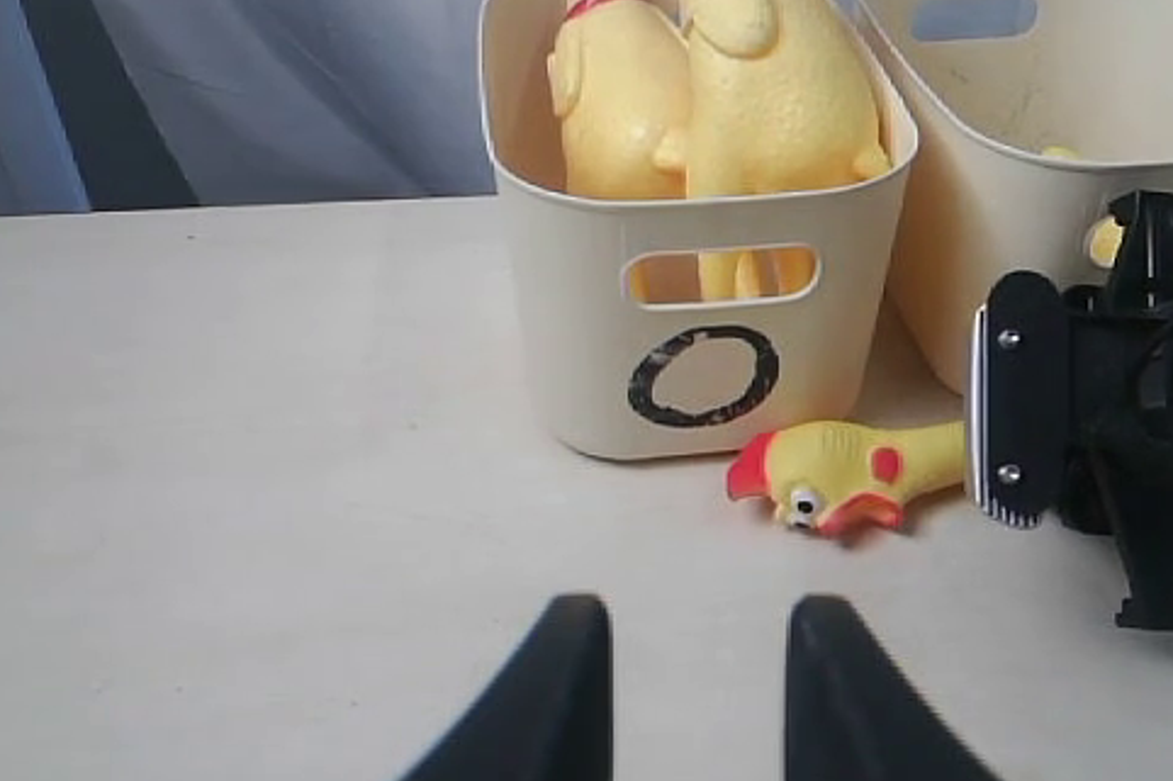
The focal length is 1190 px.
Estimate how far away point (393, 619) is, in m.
0.473
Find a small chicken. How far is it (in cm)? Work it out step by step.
Location: (831, 475)
Endpoints: (846, 422), (846, 534)
Apparent span = 534 - 422 = 112 px
Physical span ≈ 4.7 cm
Distance from the camera = focal length × physical span / apparent span = 1190 × 4.7 / 112 = 49.9 cm
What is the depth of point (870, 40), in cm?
58.1
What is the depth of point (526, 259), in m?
0.485
